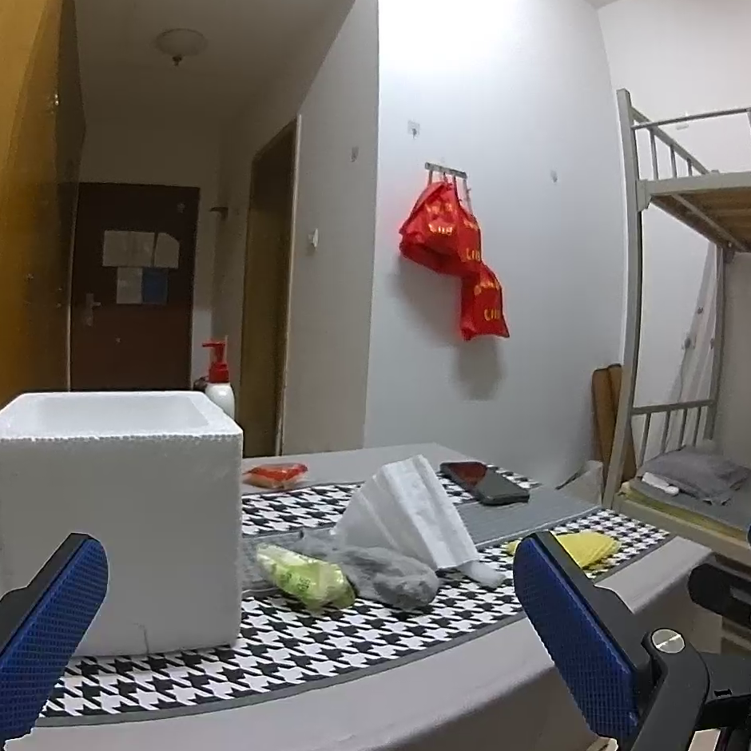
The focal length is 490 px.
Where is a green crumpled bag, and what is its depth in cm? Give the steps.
Pixel: (303, 574)
Opposite edges: (255, 565), (354, 598)
Apparent size = √((354 - 255)² + (598 - 565)²) = 104 px
Actual size ≈ 8.8 cm
Distance = focal length · actual size / apparent size = 490 · 8.8 / 104 = 41.5 cm
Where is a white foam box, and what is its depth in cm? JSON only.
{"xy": [110, 522], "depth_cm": 28.3}
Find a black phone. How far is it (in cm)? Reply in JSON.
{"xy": [485, 482], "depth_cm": 68.9}
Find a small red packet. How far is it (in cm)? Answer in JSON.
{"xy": [276, 474], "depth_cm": 67.4}
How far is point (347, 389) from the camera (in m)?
1.888
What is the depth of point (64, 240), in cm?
314.2
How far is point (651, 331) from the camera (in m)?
2.148
